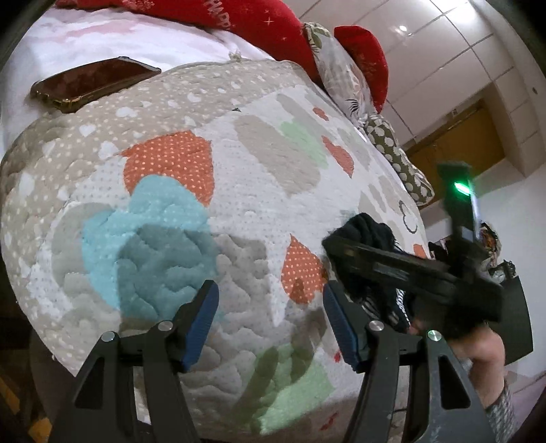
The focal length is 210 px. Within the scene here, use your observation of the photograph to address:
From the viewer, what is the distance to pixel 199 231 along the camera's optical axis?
12.8cm

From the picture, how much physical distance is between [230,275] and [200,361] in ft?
0.194

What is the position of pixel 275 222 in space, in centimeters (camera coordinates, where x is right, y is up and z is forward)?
(0.4, 0.6, 17.8)

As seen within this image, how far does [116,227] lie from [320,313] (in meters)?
0.161

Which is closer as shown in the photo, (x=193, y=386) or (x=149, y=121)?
(x=193, y=386)

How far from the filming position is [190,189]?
0.134 metres

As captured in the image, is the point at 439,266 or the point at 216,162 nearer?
the point at 439,266

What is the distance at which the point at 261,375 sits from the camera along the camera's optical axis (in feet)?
0.375

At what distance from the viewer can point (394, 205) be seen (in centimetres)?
47.5

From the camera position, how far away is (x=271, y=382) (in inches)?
4.56

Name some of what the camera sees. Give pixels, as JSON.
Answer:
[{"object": "green light", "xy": [461, 187]}, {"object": "grey patterned sleeve", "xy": [502, 409]}]

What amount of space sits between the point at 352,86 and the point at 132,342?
0.778m

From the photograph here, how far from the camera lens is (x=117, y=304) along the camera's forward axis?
3.22 inches

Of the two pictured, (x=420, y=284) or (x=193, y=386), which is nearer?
(x=193, y=386)

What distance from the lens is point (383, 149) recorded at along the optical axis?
0.657 meters

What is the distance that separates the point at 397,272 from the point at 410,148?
9.576 ft

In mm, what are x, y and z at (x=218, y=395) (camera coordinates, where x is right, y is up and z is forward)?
(-32, -102, 95)

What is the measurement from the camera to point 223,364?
4.13 inches
